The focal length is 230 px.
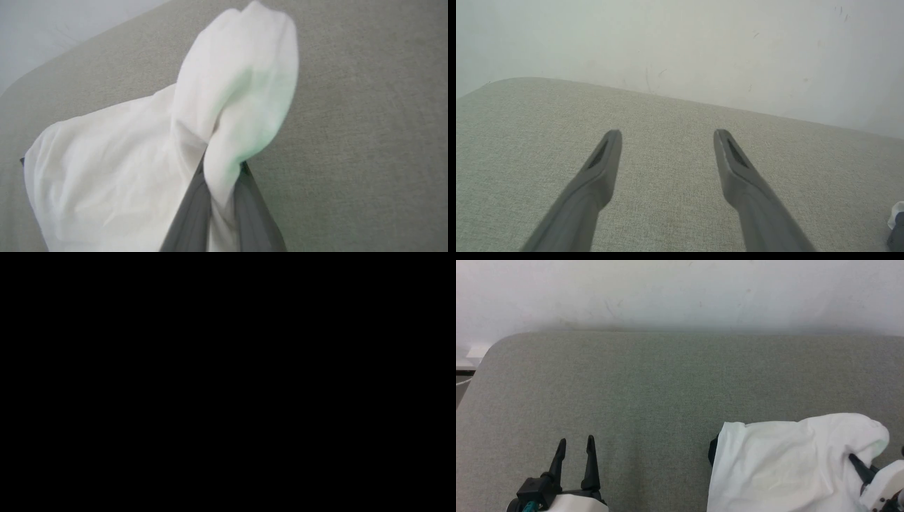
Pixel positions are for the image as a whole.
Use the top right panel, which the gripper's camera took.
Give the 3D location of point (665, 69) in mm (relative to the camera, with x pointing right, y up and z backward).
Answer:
(-38, 142, -580)

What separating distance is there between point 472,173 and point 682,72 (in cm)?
44.9

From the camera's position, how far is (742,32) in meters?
0.517

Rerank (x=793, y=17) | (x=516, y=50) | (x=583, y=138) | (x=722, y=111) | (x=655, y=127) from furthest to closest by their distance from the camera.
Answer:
1. (x=516, y=50)
2. (x=793, y=17)
3. (x=722, y=111)
4. (x=655, y=127)
5. (x=583, y=138)

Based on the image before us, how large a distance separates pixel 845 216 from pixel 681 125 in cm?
22.3

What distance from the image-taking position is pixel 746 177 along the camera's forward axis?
7.7 centimetres

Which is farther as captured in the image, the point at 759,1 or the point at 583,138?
the point at 759,1

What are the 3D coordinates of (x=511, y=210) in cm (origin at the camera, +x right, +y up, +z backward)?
(-14.8, -7.4, -20.7)

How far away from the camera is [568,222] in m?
0.064

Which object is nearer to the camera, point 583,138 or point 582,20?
point 583,138

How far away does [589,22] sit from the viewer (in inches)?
20.59

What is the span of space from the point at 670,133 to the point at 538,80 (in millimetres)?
299

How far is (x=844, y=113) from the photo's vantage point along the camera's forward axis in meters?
0.621

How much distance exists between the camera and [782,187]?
0.277 metres

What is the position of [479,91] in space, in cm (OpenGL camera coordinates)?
(-34.2, 5.8, -38.1)

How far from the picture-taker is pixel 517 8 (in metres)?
0.510

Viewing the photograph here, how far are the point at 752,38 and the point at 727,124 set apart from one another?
0.261 m

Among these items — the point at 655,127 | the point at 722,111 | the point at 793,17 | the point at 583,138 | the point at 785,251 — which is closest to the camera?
the point at 785,251

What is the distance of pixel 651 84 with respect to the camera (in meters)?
0.606

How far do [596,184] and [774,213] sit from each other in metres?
0.054

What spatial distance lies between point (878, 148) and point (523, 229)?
0.508 metres

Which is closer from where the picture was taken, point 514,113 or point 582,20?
point 514,113

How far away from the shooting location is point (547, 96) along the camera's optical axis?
15.22 inches
